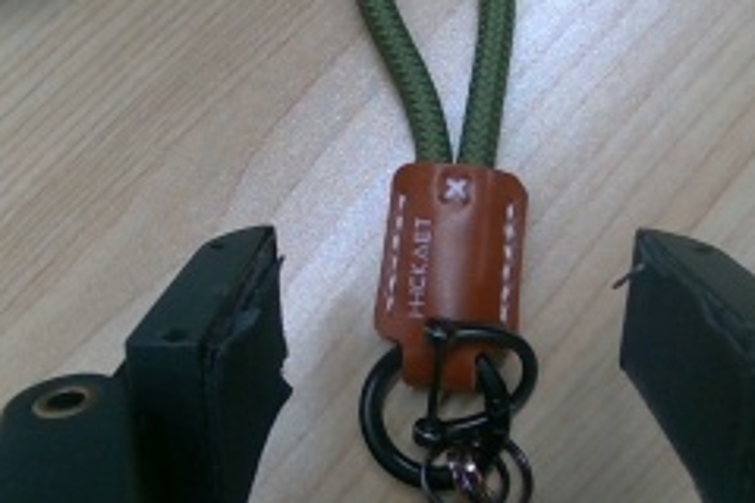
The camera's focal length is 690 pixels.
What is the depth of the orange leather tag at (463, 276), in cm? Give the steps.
Real size ~ 2.5 cm
Endpoints: (381, 270), (516, 281)
Size in pixels = sqrt((516 - 381)**2 + (281 - 270)**2) = 135 px
Depth = focal length * real size / size in pixels = 690 * 2.5 / 135 = 12.8 cm
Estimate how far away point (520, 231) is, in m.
0.129
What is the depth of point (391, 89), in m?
0.142
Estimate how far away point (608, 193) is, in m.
0.137
